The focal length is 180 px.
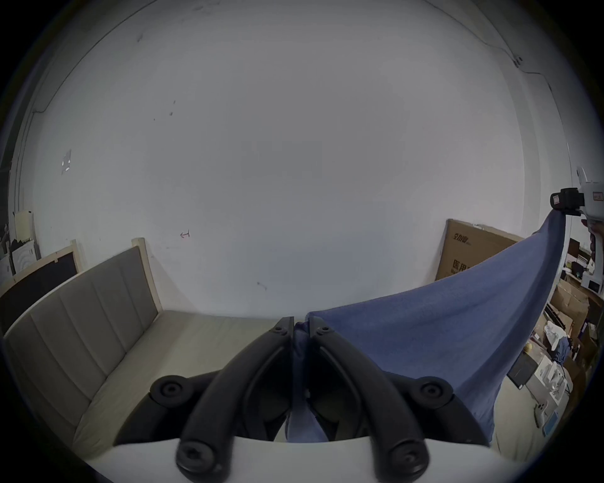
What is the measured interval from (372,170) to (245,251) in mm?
607

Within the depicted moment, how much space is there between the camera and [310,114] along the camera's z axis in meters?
0.570

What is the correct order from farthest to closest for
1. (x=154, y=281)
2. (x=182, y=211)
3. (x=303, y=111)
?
1. (x=154, y=281)
2. (x=182, y=211)
3. (x=303, y=111)

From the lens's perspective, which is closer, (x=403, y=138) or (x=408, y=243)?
(x=403, y=138)

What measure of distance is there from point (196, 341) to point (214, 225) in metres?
0.480

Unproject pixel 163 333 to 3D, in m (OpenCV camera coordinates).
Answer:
(-0.611, 0.401, 0.560)

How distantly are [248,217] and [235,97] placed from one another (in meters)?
0.500

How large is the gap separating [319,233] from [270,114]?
1.663ft

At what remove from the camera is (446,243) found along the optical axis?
747 millimetres

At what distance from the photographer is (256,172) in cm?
61.7

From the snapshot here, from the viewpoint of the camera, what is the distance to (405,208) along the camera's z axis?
2.288 feet

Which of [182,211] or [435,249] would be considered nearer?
[182,211]

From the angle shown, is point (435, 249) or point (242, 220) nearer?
point (242, 220)

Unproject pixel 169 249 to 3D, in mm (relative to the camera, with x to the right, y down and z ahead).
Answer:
(-601, 34, 665)

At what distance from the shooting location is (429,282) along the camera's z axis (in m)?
0.820

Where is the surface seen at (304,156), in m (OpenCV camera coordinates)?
(0.008, -0.320, 0.615)

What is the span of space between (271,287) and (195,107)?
0.851 meters

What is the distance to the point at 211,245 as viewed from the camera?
0.677m

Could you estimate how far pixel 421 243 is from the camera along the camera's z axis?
75.1 cm

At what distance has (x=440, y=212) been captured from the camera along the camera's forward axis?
2.345 feet

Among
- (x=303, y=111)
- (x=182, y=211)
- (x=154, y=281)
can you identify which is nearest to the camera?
(x=303, y=111)

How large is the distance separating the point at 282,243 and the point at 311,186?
247 millimetres

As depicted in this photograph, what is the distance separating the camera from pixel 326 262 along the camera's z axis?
2.403ft
